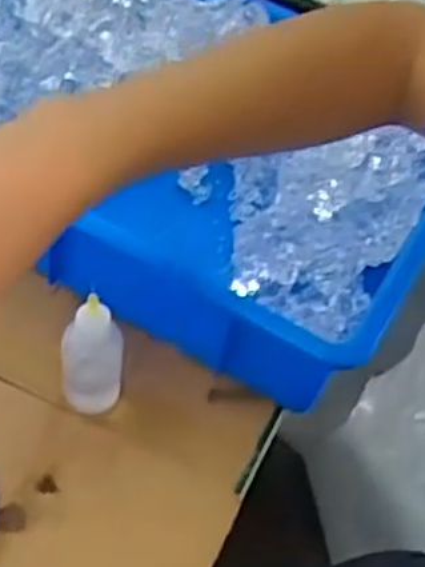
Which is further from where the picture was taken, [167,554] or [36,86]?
[36,86]

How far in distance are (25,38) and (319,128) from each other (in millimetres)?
314

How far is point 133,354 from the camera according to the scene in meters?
0.556

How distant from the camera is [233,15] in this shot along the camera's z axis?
0.646 meters

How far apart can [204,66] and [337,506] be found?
1.949 feet

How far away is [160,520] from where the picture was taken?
49.2 centimetres

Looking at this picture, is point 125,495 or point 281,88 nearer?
point 281,88

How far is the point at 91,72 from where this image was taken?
641 millimetres

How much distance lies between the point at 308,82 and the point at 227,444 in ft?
0.763

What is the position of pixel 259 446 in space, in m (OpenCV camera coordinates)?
(0.029, 0.103, 0.534)

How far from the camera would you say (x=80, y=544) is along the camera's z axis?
1.563ft

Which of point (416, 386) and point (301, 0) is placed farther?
point (416, 386)

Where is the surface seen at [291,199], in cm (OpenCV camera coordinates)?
(5.4, -5.7, 60.0)

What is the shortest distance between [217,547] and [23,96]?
355 millimetres

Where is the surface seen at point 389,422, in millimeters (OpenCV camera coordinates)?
(175, 138, 846)

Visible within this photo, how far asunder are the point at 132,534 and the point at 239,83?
26.0cm

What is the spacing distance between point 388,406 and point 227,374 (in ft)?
1.095

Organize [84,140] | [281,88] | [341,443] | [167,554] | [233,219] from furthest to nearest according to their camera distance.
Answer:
[341,443] → [233,219] → [167,554] → [281,88] → [84,140]

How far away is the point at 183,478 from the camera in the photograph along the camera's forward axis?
0.512 m

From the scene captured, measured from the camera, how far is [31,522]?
18.79 inches

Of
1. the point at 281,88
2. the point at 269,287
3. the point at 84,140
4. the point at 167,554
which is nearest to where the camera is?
the point at 84,140

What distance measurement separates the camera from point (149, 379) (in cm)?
54.7

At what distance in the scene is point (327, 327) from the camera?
545 mm
